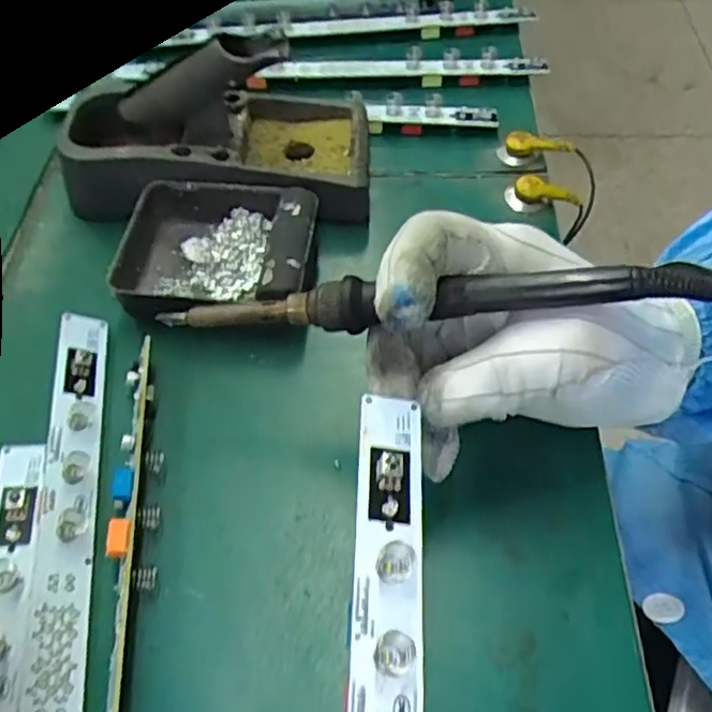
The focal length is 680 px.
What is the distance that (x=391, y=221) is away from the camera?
414 millimetres

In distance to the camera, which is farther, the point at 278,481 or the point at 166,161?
the point at 166,161

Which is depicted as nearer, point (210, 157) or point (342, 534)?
point (342, 534)

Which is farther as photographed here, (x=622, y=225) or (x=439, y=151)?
(x=622, y=225)

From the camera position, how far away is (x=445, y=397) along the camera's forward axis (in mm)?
235

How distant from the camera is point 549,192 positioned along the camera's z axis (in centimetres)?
38.4

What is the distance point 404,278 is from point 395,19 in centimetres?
35.1

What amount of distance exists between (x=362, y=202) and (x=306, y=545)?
192mm

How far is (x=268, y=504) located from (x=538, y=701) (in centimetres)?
12.8

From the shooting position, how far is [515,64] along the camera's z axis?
461 mm

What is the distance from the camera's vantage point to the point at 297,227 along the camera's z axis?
33.4 centimetres

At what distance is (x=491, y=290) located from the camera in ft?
0.794

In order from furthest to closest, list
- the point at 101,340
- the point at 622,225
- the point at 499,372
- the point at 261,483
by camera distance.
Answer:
1. the point at 622,225
2. the point at 101,340
3. the point at 261,483
4. the point at 499,372

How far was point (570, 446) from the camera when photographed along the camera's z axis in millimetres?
297

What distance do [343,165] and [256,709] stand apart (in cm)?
27.1

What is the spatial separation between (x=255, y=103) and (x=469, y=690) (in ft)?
1.074

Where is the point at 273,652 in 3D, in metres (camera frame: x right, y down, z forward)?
(-0.031, 0.111, 0.255)

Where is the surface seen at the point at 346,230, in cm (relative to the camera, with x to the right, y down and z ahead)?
(-0.5, -7.2, 38.7)

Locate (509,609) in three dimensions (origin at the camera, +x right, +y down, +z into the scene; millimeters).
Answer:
(60, 98, 263)

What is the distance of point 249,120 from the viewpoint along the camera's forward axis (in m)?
0.401

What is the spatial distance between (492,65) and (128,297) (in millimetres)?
295

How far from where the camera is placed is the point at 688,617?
34.3 centimetres

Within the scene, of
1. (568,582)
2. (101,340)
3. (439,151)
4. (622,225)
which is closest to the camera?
(568,582)
